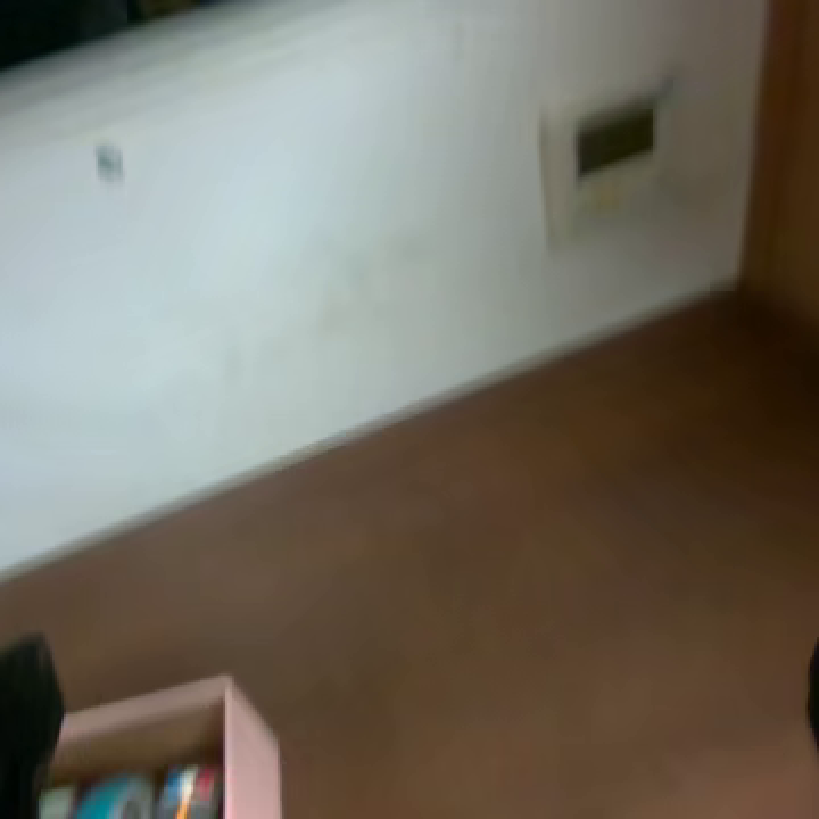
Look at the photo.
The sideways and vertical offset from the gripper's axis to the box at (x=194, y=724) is 14.4 centimetres left and 31.8 centimetres down.
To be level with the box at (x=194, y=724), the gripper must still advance 27.8 centimetres.
